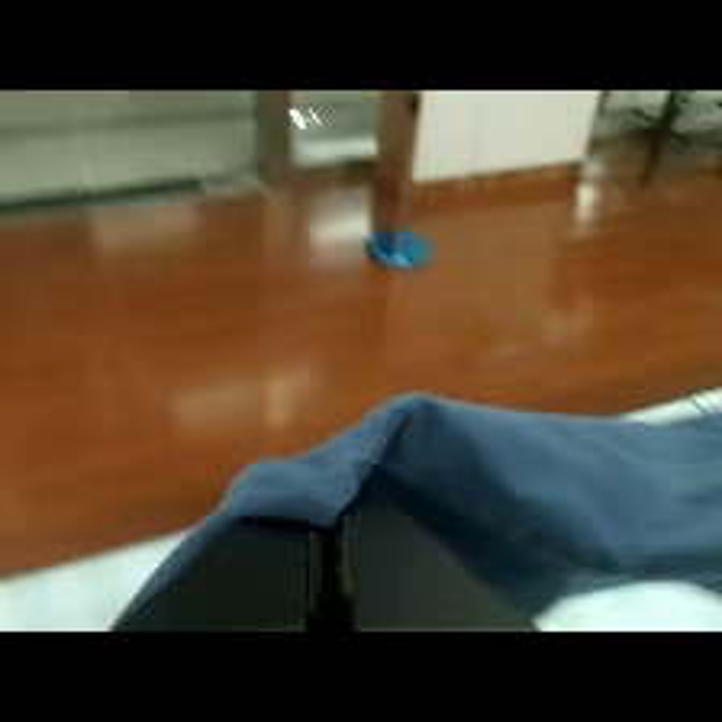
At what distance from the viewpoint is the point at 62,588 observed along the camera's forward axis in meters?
0.82

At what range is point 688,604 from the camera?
84.1cm

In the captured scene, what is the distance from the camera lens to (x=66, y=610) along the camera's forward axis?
0.80 metres
